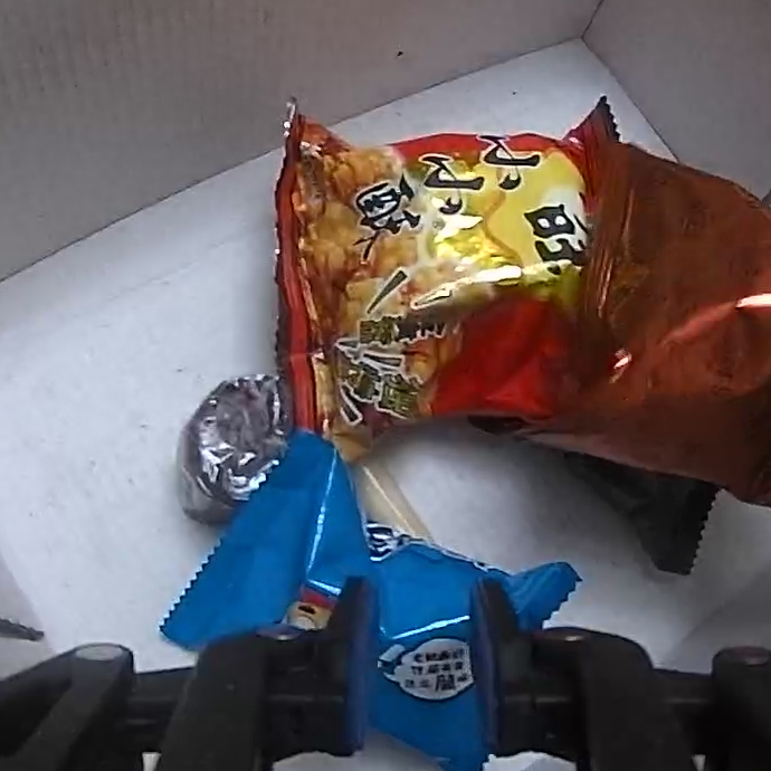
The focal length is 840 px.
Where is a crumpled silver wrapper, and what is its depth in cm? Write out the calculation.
Pixel: (231, 443)
Edge pixels: (182, 507), (279, 378)
Size in pixels = sqrt((279 - 182)^2 + (507 - 378)^2) = 161 px
Actual size ≈ 4.2 cm
Distance from the camera = focal length * actual size / size in pixels = 840 * 4.2 / 161 = 21.9 cm
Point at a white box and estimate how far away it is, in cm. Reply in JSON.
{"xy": [180, 9], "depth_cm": 18.2}
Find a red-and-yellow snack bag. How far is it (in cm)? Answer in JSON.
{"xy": [425, 265], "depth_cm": 19.7}
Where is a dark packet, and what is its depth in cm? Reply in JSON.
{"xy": [645, 526], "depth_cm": 23.8}
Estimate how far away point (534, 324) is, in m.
0.200
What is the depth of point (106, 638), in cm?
20.6
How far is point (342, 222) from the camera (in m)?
0.206
